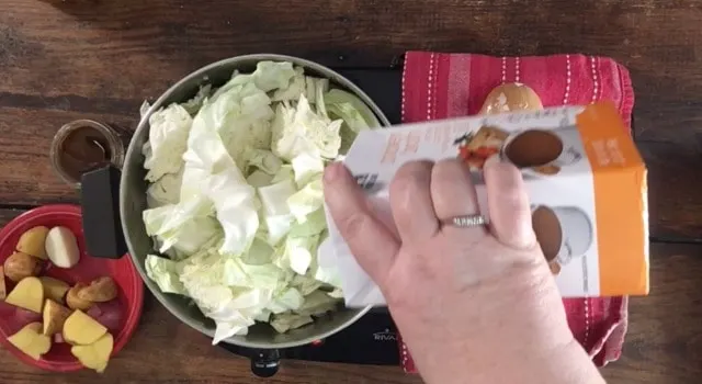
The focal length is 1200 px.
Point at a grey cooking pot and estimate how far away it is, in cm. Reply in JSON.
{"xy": [137, 205], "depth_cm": 111.7}
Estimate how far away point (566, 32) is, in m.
1.19
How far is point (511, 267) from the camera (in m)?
0.84
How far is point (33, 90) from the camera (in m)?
1.24
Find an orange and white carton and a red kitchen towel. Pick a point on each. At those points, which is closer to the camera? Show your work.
Orange and white carton: at (556, 184), depth ≈ 84.7 cm
Red kitchen towel: at (553, 89), depth ≈ 115.0 cm
Depths: 84.7 < 115.0
Closer: orange and white carton
